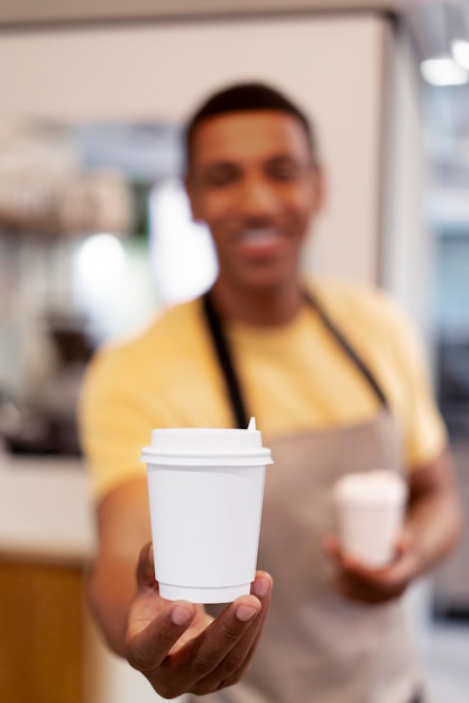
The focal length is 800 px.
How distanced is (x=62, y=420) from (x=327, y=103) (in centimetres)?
44

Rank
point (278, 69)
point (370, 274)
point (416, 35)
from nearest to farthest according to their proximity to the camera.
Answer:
point (416, 35) < point (278, 69) < point (370, 274)

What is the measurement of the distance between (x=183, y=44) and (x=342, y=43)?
147 millimetres

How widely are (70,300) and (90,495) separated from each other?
21 cm

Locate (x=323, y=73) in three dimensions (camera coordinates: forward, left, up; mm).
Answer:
(767, -85, 266)

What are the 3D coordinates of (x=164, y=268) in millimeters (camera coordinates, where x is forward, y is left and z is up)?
(801, 70, 83)

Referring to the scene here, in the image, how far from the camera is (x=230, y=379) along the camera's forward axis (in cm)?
51

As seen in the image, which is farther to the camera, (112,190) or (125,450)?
(112,190)

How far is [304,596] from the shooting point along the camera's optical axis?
52 cm

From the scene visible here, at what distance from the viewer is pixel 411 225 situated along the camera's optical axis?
3.85 ft

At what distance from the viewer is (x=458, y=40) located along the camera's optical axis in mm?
412

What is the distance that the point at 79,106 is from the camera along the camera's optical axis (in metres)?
0.79

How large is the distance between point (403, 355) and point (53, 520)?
1.41 feet

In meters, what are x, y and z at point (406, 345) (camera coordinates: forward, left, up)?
(0.71, -0.15, 0.01)

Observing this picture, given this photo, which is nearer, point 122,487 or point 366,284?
point 122,487

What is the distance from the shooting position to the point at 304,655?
1.54 feet

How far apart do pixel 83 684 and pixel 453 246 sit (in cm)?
198

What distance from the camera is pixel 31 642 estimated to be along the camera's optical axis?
0.60 m

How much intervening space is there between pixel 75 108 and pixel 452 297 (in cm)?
151

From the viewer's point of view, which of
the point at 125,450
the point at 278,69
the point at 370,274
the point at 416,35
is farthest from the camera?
the point at 370,274

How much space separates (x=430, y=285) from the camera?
1.71 metres

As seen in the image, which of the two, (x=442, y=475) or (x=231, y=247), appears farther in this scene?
(x=442, y=475)

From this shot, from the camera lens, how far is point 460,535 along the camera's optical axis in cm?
76
